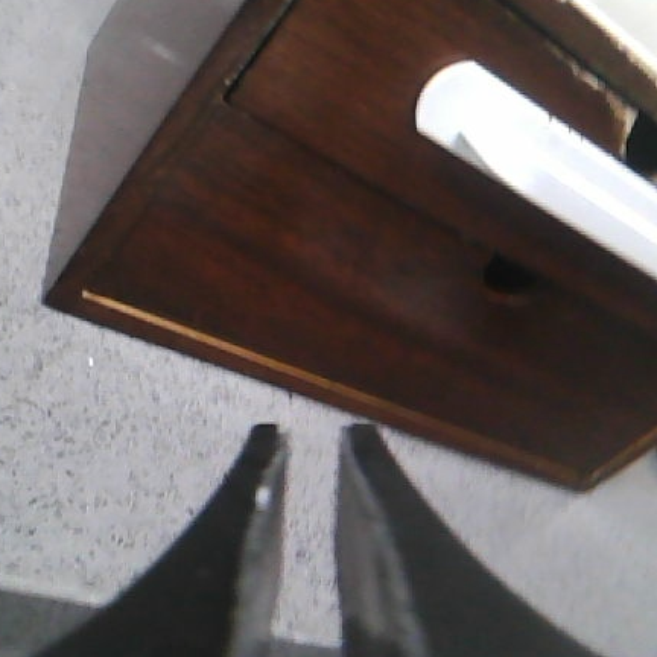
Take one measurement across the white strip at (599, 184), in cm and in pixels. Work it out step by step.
Actual size ≈ 3.1 cm
Edge pixels: (572, 226), (617, 159)
Size in the image = √((617 - 572)² + (226 - 159)²) = 81 px
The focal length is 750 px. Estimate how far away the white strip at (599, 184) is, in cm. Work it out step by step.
Distance = focal length × actual size / size in the image = 750 × 3.1 / 81 = 28.7 cm
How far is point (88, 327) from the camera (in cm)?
31.7
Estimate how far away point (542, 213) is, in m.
0.314
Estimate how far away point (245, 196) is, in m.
0.294
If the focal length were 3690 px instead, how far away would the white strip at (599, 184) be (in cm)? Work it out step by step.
Distance = focal length × actual size / size in the image = 3690 × 3.1 / 81 = 141.2 cm
